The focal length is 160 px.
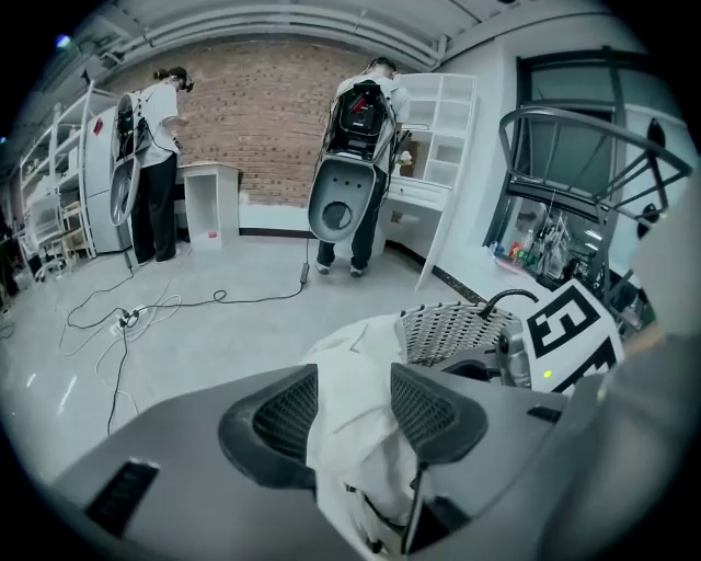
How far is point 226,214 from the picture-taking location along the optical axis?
1256mm

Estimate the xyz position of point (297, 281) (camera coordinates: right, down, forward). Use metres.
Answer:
(-0.358, -0.002, 1.020)

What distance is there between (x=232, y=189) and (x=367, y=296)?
1.64 metres

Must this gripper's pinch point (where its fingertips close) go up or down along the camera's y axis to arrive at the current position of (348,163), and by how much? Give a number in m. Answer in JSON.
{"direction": "up", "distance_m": 0.645}

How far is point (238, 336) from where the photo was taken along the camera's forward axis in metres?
0.57

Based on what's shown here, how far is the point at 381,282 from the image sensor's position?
121.5cm

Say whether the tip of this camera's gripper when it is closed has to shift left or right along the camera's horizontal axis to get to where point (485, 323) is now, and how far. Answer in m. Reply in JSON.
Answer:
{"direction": "right", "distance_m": 0.240}

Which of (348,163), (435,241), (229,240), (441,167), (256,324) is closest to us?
(256,324)

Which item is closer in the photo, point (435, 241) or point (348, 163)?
point (348, 163)

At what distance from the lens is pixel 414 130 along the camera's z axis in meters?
1.09

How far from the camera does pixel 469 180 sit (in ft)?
3.76

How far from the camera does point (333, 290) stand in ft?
3.27

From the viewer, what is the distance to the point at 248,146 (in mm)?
1285

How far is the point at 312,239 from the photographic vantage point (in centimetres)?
188.8

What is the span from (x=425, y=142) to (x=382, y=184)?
1.03 metres

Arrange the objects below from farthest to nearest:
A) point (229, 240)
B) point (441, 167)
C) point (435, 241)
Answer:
point (229, 240), point (441, 167), point (435, 241)

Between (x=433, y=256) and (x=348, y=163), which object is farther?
(x=433, y=256)

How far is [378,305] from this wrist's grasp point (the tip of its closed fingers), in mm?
860

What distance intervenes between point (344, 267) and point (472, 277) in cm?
105.2

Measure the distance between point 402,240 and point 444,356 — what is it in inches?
79.19

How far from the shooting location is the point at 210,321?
586 mm

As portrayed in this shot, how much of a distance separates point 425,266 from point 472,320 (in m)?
0.90

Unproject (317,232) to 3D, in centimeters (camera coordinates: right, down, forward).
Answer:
(-18.7, -24.7, 81.3)

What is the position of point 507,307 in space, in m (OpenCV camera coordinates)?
(1.057, 0.179, 0.897)

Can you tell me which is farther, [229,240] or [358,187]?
[229,240]

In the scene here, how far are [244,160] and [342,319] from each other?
6.324 ft

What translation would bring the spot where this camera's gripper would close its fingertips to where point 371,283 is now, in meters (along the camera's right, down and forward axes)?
(0.119, -0.040, 1.068)
